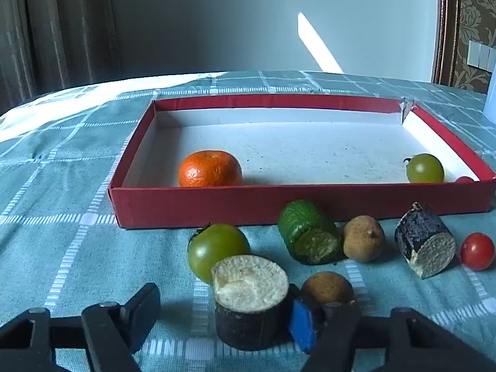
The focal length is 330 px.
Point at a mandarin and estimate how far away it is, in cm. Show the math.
Pixel: (211, 169)
Endpoints: (178, 170), (240, 167)
Span in the image = √((240 − 178)² + (170 − 167)²) = 62 px
Actual span ≈ 4.3 cm
Depth = focal length × actual span / span in the image = 330 × 4.3 / 62 = 22.9 cm
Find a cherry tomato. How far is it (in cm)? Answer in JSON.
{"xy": [477, 251], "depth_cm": 16.0}
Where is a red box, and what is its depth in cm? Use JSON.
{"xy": [259, 202], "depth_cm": 20.1}
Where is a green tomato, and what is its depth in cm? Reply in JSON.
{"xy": [425, 169], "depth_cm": 22.6}
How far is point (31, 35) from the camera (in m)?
0.754
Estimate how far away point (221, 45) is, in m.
1.088
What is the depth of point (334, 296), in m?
0.142
